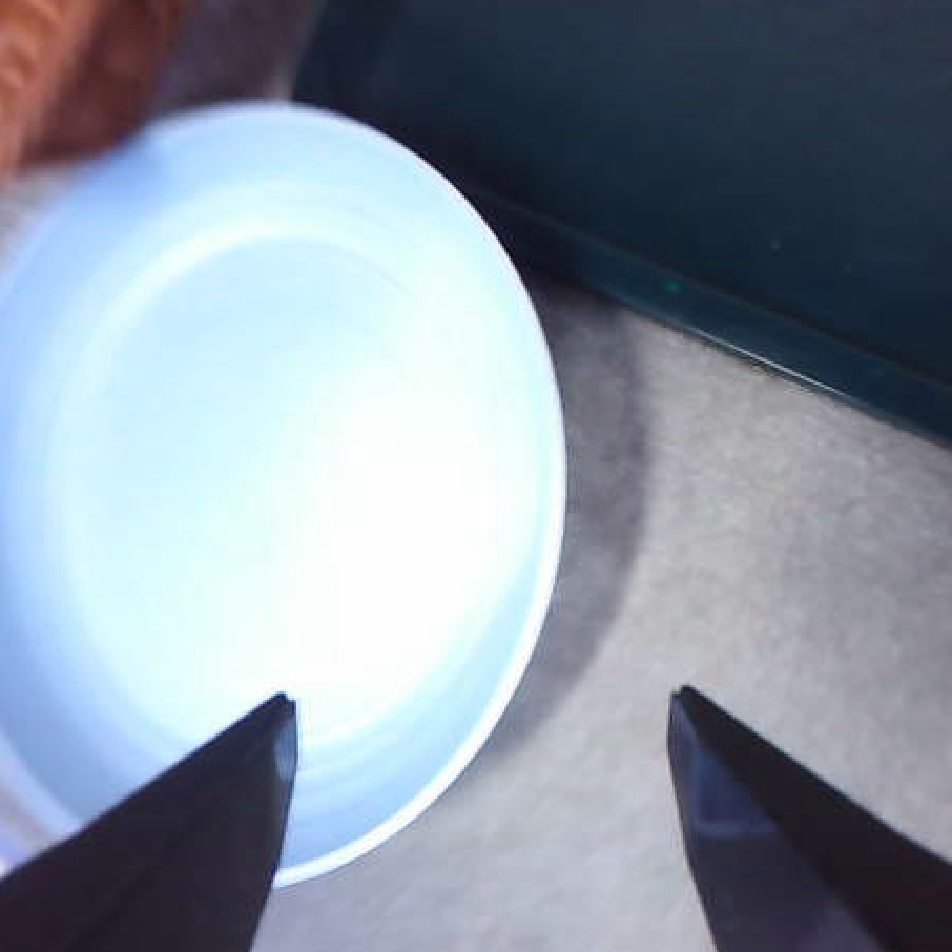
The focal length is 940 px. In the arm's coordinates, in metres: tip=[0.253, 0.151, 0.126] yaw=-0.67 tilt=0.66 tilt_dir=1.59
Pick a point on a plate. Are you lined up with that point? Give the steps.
Plate: pixel (251, 452)
Where the gripper would land if it went straight down: (682, 675)
Gap right in the picture ≈ -0.122 m
Gap up in the picture ≈ 0.058 m
Picture right, in the arm's axes = (cos(yaw), sin(yaw)) = (cos(-0.67), sin(-0.67)) = (0.784, -0.621)
Picture up, in the arm's axes = (-sin(yaw), cos(yaw)) = (0.621, 0.784)
Move = gap right × picture right + gap up × picture up = -0.122 × (0.784, -0.621) + 0.058 × (0.621, 0.784) = (-0.060, 0.121) m
Target = tip + move = (0.253, 0.151) + (-0.060, 0.121) = (0.193, 0.272) m
Distance to move = √((-0.060)² + 0.121²) = 0.135 m
Lined up (within 0.02 m)? 0.135 ≥ 0.02, so no
